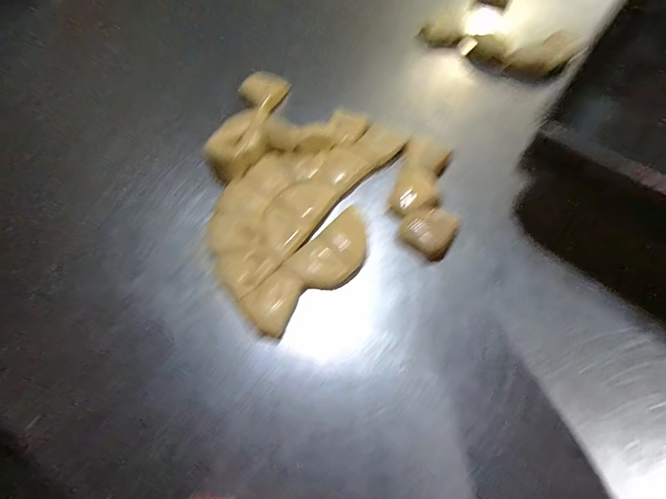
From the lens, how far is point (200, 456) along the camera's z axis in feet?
1.10

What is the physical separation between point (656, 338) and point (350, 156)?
1.182ft

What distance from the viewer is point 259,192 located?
43.1 centimetres

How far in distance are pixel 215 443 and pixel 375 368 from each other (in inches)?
6.27

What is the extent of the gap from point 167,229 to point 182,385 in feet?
0.59

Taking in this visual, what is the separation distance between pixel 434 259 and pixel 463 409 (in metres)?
0.15

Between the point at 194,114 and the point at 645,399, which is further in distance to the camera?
the point at 194,114

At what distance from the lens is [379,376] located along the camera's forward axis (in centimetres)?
35.4

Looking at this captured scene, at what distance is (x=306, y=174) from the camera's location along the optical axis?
1.460ft

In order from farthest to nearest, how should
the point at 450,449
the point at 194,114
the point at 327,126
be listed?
the point at 194,114, the point at 327,126, the point at 450,449

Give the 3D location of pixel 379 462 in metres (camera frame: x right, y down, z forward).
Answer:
(0.040, 0.185, 0.328)

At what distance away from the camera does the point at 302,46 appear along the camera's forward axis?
1.01 m

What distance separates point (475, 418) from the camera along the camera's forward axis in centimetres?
33.5

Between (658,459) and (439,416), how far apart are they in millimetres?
177

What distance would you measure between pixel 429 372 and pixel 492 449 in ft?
0.26

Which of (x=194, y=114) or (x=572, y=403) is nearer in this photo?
(x=572, y=403)

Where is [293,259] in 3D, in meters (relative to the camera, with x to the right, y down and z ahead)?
(-0.041, 0.011, 0.397)

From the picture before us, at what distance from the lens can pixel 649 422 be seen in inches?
12.82

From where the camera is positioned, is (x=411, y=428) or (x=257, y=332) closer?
(x=411, y=428)

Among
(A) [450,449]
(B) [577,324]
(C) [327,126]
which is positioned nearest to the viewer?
(A) [450,449]

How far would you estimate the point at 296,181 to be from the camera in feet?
1.44

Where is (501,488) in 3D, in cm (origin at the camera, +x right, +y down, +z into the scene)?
(14.0, 19.8, 31.4)

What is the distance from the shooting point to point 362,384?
0.35 metres
